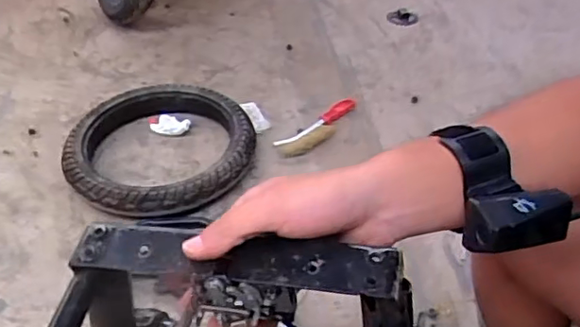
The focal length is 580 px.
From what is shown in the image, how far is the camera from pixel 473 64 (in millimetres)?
1411

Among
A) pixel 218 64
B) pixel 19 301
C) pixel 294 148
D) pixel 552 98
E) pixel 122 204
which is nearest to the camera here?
pixel 552 98

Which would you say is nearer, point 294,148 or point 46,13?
point 294,148

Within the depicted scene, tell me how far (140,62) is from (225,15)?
1.059 ft

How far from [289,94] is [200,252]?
1001 millimetres

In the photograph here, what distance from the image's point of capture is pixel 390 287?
321 mm

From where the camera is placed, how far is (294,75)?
1.378 m

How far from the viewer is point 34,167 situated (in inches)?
44.51

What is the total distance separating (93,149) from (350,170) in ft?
2.980

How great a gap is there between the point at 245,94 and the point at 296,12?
420 mm

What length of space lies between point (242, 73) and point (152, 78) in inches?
8.25

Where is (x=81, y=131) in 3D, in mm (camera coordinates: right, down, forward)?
(-402, -61, 1117)

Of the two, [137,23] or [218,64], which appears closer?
[218,64]

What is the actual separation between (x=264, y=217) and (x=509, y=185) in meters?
0.158

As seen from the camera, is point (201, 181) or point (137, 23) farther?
point (137, 23)

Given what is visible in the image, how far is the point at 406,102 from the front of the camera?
1292 mm

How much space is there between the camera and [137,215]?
0.988 m

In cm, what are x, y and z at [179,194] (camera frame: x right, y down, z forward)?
(-19.2, 5.3, 100.5)

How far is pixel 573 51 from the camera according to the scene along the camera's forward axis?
4.781 feet

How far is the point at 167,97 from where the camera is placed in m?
1.229

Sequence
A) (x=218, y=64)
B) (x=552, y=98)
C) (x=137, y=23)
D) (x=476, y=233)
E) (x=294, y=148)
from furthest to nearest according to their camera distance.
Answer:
(x=137, y=23) > (x=218, y=64) > (x=294, y=148) > (x=552, y=98) > (x=476, y=233)

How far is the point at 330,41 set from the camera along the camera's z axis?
152.3cm

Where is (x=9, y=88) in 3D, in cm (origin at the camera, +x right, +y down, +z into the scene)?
(-63.3, -17.0, 130.9)
